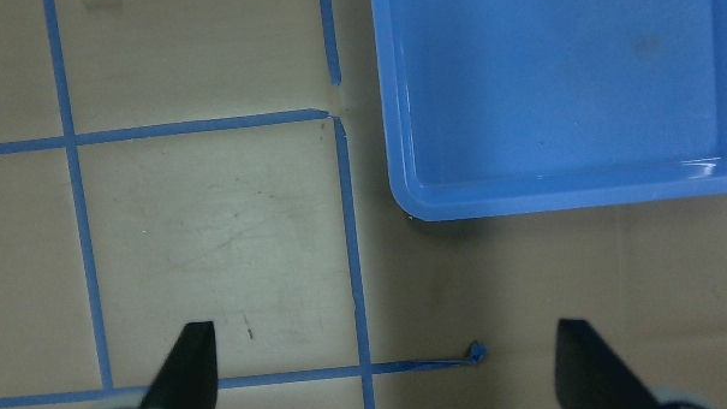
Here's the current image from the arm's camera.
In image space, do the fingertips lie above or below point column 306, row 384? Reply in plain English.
The fingertips appear above point column 306, row 384 in the picture.
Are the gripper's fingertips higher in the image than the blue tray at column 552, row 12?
No.
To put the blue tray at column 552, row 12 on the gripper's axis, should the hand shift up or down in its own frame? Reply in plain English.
In the end effector's frame, pointing straight at the blue tray at column 552, row 12 requires the gripper to move up.
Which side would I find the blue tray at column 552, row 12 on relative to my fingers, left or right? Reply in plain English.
To center on the blue tray at column 552, row 12, the arm must translate right.
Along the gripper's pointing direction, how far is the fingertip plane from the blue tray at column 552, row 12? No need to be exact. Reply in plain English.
Measured along the approach axis, the fingertips are short of the blue tray at column 552, row 12 by 34 centimetres.
